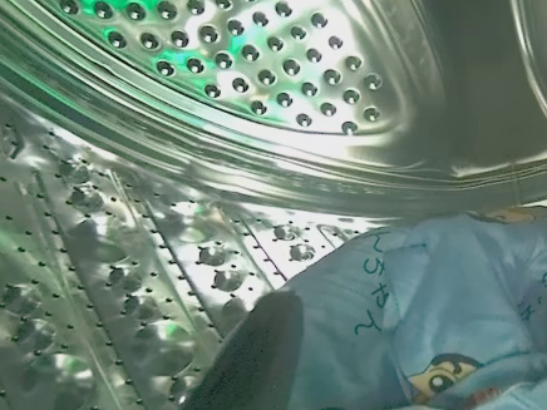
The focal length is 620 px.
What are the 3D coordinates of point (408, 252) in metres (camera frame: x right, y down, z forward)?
(0.049, 0.018, 0.224)

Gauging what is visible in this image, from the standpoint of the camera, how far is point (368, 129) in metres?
0.352

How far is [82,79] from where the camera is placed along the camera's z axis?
1.178ft

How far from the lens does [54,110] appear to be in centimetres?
35.9

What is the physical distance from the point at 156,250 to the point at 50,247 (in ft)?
0.158

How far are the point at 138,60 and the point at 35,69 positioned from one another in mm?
50

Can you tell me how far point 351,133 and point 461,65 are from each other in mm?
75

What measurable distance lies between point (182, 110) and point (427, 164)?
14.1 cm

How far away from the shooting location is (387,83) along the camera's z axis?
33.3cm

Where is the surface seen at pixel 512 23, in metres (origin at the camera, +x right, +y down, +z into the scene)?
(0.117, -0.092, 0.290)

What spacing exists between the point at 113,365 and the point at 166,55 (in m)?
0.161

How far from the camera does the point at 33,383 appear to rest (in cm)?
27.6

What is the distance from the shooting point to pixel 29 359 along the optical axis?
0.282 metres

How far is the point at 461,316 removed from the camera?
0.640 ft

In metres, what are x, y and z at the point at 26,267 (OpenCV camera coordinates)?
(-0.106, 0.027, 0.306)

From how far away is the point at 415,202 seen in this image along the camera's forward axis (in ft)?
1.170

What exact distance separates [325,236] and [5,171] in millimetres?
157

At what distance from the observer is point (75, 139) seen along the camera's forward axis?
0.360m
